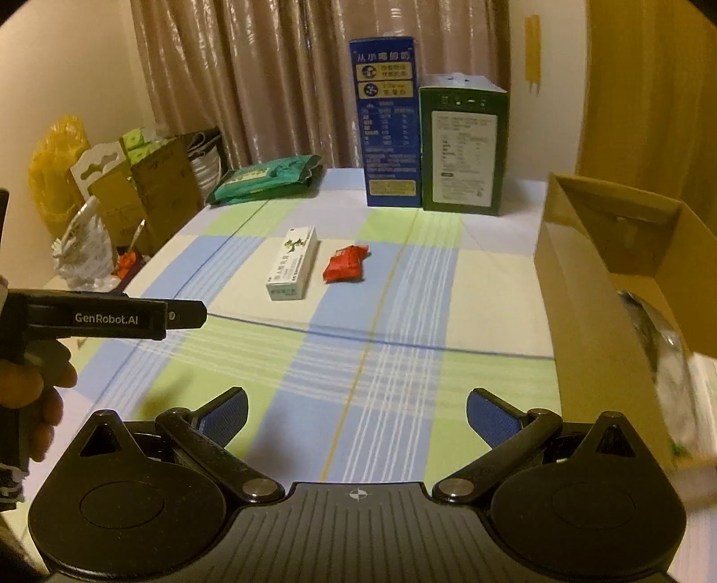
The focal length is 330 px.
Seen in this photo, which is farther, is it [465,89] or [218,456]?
[465,89]

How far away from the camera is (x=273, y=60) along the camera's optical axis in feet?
3.829

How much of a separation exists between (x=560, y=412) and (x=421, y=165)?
0.384 metres

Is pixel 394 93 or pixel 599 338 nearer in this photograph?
pixel 599 338

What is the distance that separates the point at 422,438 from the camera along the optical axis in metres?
0.255

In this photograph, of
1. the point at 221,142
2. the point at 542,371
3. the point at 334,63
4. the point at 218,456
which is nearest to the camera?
the point at 218,456

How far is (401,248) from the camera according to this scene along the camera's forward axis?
1.463ft

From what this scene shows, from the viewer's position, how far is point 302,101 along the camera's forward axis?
1.284 meters

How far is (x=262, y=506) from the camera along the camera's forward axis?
0.172ft

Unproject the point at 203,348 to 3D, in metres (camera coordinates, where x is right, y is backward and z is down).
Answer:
(-0.175, -0.353, 0.043)

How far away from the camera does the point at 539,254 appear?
36.6 centimetres

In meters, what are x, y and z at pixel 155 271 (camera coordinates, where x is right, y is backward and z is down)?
(-0.333, -0.483, -0.065)

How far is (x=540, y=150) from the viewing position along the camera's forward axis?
2.544ft

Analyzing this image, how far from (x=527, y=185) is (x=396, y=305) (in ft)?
1.387

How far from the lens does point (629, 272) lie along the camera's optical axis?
13.83 inches

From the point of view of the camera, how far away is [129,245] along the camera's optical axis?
1035 mm

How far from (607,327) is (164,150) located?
4.619 ft

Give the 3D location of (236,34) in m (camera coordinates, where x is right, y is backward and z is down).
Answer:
(-0.543, -1.061, -1.249)

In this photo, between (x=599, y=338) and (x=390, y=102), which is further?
(x=390, y=102)

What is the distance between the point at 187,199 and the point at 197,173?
16.0 cm

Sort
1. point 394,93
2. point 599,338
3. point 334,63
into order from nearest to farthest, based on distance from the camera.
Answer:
point 599,338
point 394,93
point 334,63

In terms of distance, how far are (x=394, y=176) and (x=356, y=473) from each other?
0.426 metres

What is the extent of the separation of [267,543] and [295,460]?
228 millimetres
